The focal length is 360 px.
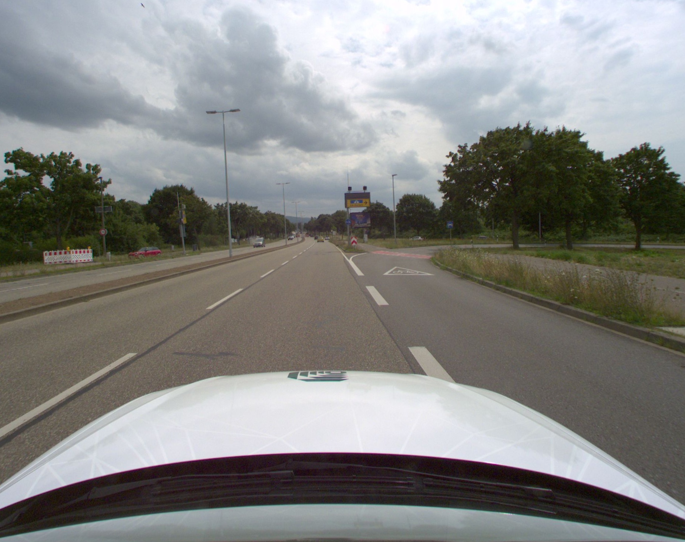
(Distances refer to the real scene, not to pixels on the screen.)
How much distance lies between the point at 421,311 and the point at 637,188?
2174 inches

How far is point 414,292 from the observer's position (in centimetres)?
977

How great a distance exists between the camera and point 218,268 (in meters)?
17.5

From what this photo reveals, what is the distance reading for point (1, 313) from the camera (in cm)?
647

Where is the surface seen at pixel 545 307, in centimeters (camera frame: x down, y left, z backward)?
(70, -414, -792)

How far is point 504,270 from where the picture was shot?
1076 centimetres

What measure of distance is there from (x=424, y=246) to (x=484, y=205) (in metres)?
12.5

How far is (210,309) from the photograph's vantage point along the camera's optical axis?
24.9 feet

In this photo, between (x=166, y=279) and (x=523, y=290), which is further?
(x=166, y=279)

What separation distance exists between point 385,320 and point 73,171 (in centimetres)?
4280

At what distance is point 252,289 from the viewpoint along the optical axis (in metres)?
10.3

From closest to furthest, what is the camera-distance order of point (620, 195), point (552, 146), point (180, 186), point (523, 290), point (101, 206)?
1. point (523, 290)
2. point (552, 146)
3. point (101, 206)
4. point (620, 195)
5. point (180, 186)

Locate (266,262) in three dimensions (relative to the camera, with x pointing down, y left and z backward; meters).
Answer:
(-0.55, 4.72, -21.56)

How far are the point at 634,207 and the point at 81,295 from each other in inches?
2233

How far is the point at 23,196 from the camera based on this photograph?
30.4 metres

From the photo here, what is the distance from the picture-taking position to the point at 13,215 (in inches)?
1285

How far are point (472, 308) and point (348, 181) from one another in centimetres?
3051

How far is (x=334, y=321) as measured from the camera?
6.50m

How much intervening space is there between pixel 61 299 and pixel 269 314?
538 centimetres

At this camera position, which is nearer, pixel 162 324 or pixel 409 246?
pixel 162 324

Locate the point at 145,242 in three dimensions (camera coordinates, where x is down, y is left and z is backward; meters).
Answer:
(-4.17, 29.71, -51.31)

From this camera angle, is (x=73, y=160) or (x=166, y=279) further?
(x=73, y=160)

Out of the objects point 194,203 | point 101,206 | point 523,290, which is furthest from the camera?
point 194,203
